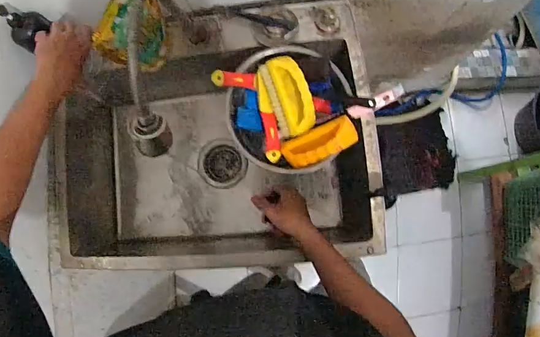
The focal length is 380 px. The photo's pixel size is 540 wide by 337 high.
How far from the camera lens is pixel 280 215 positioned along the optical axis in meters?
0.606

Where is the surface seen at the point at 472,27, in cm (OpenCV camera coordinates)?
(53.3, -33.6, 80.6)

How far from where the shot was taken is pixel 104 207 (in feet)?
2.471

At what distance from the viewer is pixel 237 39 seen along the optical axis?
0.643 meters

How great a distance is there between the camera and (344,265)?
51.1cm

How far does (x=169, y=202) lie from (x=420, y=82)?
36.20 inches

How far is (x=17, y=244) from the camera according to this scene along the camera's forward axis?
543 mm

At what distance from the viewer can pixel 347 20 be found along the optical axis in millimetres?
644

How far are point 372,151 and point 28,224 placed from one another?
24.38 inches

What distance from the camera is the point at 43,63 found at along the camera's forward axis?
419 mm

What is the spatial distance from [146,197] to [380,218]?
0.545m

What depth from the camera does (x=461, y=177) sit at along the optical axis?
52.59 inches

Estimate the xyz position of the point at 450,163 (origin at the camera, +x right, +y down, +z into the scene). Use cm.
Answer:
(70.6, -1.2, 133.8)

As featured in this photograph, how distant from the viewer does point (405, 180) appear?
133.8 cm

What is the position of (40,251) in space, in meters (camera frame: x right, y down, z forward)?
(-0.416, 0.160, 0.592)
